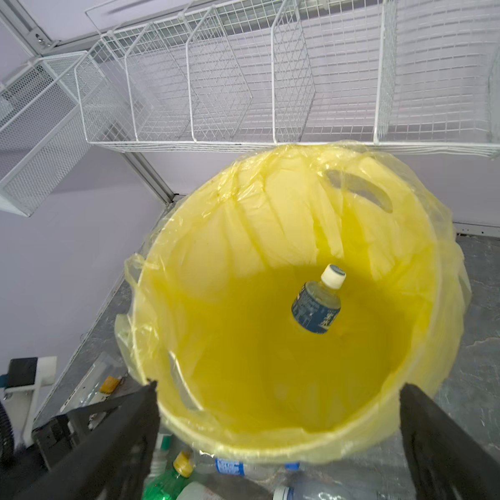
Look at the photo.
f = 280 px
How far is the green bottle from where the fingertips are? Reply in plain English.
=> The Euclidean distance from the gripper fingertips to the green bottle is 44.0 centimeters.
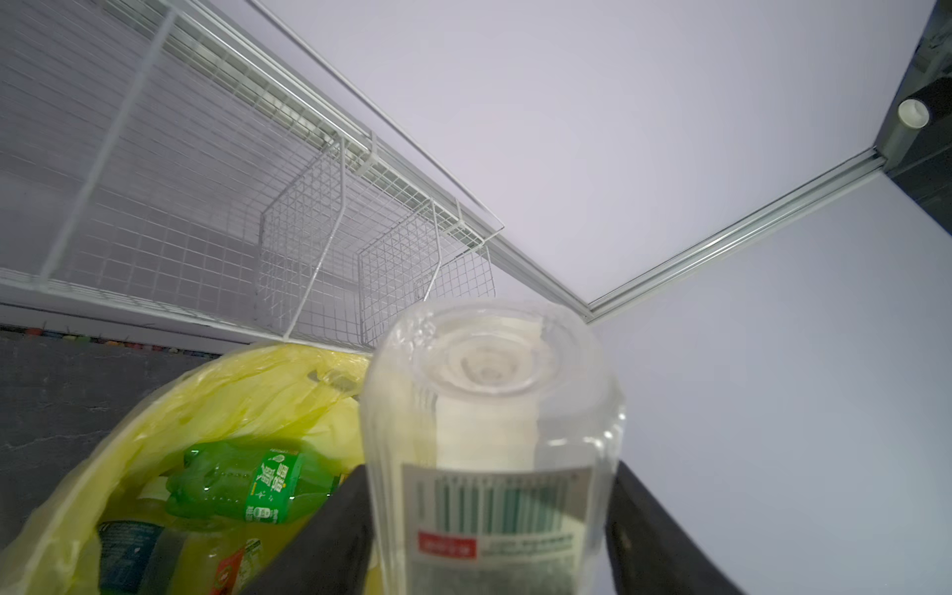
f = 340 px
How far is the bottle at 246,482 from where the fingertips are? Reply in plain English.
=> The Euclidean distance from the gripper fingertips to the bottle at 246,482 is 32.8 centimeters.
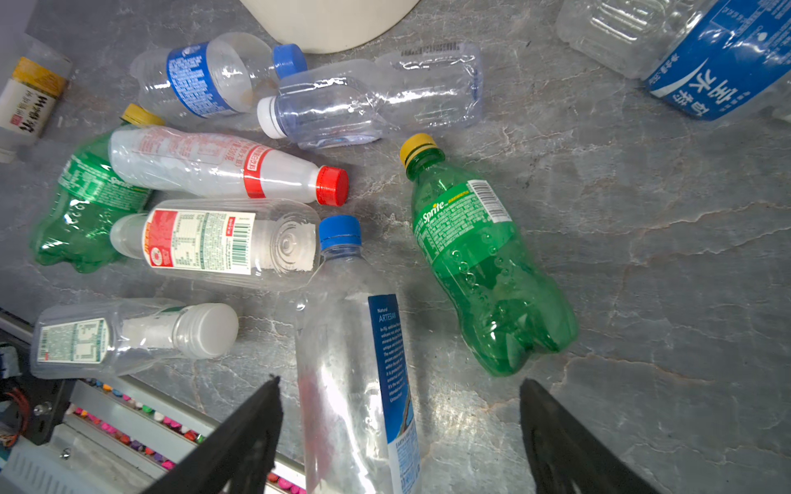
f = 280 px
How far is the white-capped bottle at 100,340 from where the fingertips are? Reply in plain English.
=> The Euclidean distance from the gripper fingertips to the white-capped bottle at 100,340 is 25.9 centimeters.
